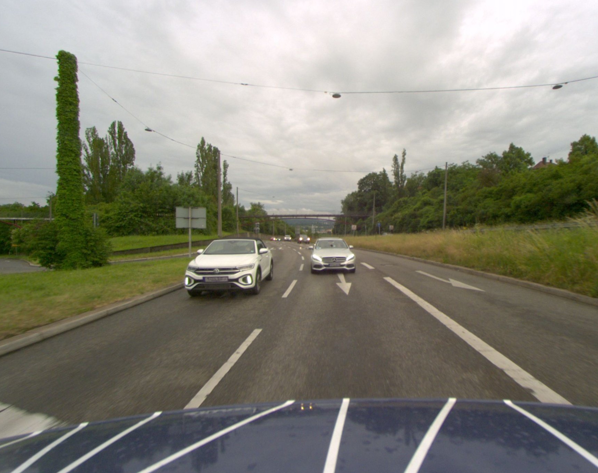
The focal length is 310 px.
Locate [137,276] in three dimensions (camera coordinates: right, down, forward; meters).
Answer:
(-5.86, 1.53, 12.90)

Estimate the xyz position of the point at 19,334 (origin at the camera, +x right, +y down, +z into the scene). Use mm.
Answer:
(-4617, 1654, 6115)

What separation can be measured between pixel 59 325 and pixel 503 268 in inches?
465

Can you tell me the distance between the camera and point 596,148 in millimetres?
46361

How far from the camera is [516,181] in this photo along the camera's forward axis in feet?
134

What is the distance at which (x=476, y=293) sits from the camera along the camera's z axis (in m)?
8.23

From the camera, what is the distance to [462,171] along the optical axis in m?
70.6

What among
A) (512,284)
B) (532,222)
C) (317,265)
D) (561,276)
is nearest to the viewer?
(561,276)

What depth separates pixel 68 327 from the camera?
6.36 meters

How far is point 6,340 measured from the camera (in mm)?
5727

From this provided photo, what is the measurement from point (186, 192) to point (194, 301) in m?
39.2

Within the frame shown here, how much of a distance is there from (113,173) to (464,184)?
81.6m

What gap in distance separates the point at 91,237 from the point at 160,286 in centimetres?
1166

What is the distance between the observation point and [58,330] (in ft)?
20.1

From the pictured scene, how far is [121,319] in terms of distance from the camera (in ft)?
23.4

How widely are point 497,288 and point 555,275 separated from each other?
5.55ft

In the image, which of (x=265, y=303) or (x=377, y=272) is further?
(x=377, y=272)

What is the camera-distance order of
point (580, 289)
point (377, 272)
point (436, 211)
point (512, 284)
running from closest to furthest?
point (580, 289) < point (512, 284) < point (377, 272) < point (436, 211)

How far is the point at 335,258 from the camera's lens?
12164mm

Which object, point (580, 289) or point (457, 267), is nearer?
point (580, 289)

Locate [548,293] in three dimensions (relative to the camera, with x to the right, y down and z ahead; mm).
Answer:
(6349, 1456, 7014)

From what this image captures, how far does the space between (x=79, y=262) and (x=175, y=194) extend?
2510cm

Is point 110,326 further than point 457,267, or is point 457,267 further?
point 457,267
